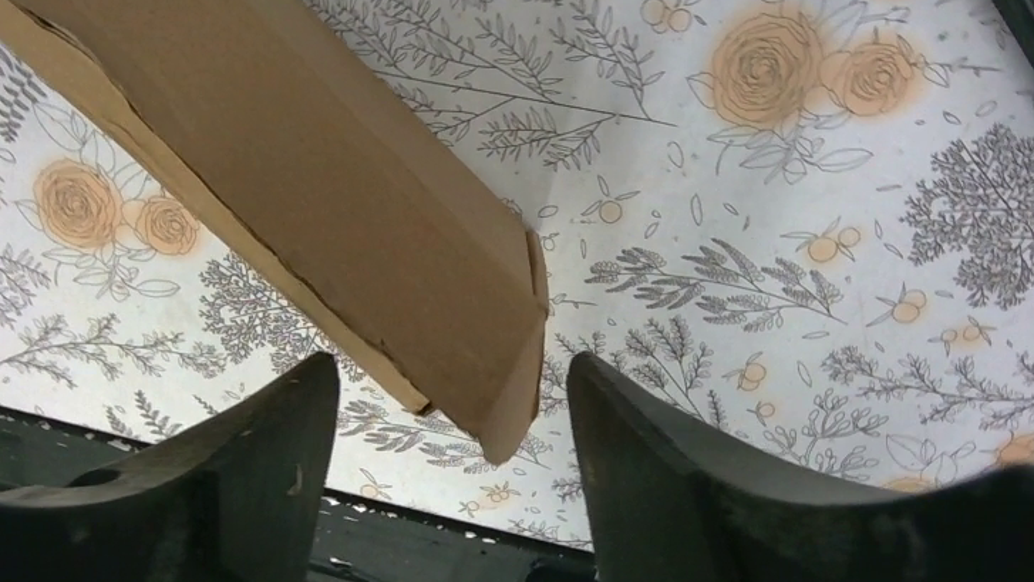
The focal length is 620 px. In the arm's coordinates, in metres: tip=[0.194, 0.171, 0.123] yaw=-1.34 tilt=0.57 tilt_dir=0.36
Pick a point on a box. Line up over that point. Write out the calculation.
Box: at (158, 27)
Where the gripper would land: (451, 365)
Gap right in the picture ≈ -0.060 m
Gap up in the picture ≈ 0.077 m
Picture right, in the arm's axes = (cos(yaw), sin(yaw)) = (cos(-1.34), sin(-1.34)) = (0.229, -0.973)
Picture up, in the arm's axes = (-sin(yaw), cos(yaw)) = (0.973, 0.229)
Move = gap right * picture right + gap up * picture up = -0.060 * (0.229, -0.973) + 0.077 * (0.973, 0.229) = (0.061, 0.076) m
Target = tip + move = (0.194, 0.171) + (0.061, 0.076) = (0.255, 0.247) m
Distance to move = sqrt(0.061^2 + 0.076^2) = 0.097 m
Lined up to begin with (within 0.02 m)? 0.097 >= 0.02, so no
